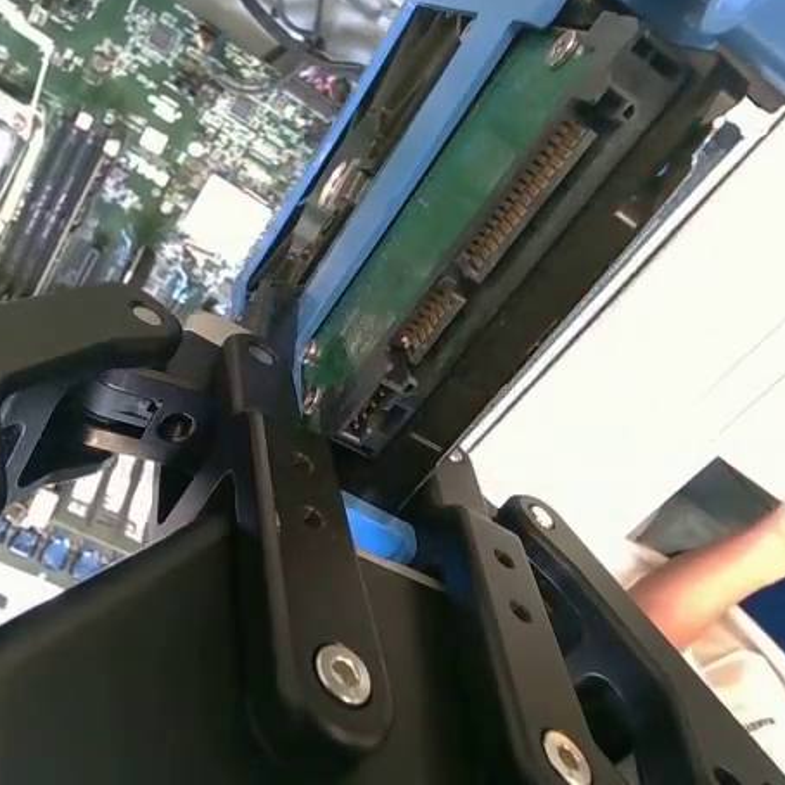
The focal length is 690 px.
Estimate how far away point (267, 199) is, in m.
0.446
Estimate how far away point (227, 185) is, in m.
0.439
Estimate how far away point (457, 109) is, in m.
0.114
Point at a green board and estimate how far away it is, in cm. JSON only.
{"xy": [514, 111], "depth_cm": 10.2}
